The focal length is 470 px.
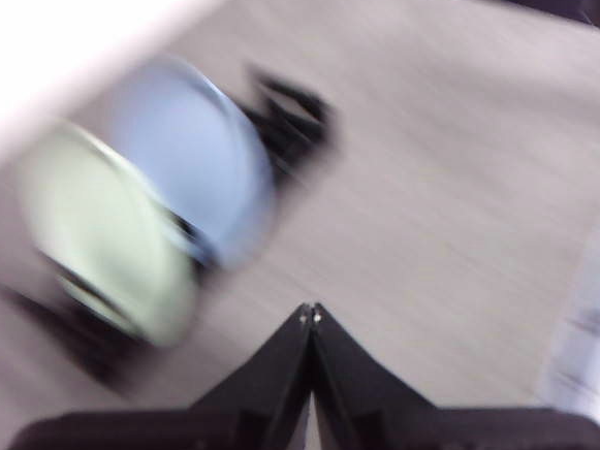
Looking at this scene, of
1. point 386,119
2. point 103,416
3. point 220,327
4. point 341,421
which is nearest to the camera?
point 103,416

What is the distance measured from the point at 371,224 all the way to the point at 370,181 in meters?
0.07

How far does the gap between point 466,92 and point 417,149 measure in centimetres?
14.3

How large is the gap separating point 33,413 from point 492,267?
48.8cm

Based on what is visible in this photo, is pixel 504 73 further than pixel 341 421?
Yes

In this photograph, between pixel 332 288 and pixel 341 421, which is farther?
pixel 332 288

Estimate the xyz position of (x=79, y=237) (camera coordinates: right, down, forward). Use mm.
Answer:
(-234, 14, 504)

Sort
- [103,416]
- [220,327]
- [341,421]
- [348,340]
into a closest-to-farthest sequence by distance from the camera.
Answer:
[103,416] → [341,421] → [348,340] → [220,327]

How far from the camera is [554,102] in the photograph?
66.1cm

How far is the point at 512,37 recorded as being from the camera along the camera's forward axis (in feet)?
2.51

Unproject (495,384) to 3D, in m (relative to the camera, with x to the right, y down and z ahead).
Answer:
(0.180, 0.148, 0.432)

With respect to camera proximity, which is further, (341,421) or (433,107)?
(433,107)

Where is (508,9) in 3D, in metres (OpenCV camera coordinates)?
(0.365, -0.377, 0.817)

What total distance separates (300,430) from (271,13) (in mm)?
886

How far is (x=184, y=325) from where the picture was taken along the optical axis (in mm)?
502

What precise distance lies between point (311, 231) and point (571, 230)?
29.5 centimetres

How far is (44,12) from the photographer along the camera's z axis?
0.68 m

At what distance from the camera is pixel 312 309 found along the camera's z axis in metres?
0.13

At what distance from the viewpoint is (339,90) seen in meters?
0.73

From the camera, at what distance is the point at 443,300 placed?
488mm

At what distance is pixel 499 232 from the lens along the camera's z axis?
53.4cm

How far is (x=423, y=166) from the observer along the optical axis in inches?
24.01

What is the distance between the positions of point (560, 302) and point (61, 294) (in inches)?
21.33
